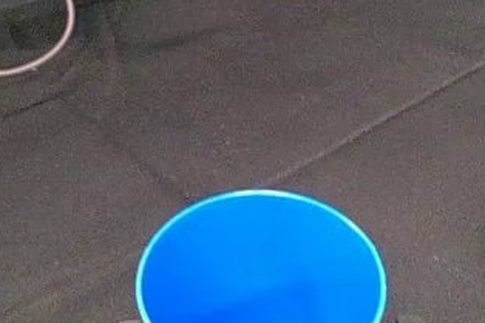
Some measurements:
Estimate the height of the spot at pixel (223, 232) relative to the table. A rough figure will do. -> 70mm
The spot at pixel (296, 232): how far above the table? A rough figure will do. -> 71mm
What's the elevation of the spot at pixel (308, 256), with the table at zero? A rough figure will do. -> 63mm
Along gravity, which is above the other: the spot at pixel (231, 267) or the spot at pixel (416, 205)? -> the spot at pixel (231, 267)
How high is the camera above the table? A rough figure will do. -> 206mm
